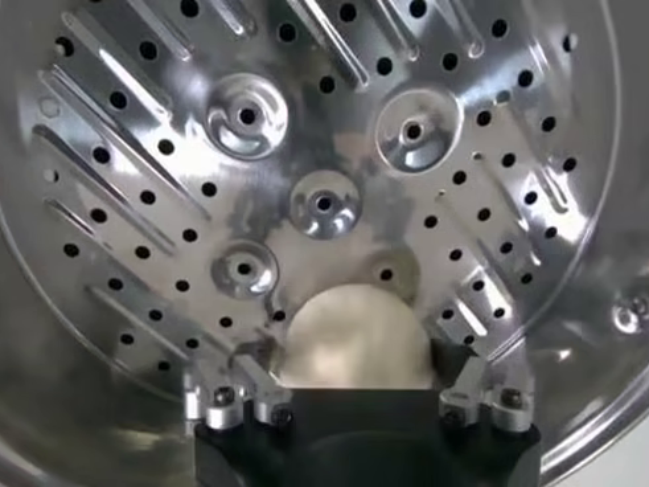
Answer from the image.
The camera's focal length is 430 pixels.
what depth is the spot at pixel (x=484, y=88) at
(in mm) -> 184 mm
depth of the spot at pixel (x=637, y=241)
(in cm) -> 19.2 cm
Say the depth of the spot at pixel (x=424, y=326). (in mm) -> 236 mm
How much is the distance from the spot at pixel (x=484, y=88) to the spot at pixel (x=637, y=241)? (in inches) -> 3.9 in
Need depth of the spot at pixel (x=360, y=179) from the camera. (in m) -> 0.199 m
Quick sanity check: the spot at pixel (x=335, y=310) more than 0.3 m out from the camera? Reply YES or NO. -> NO
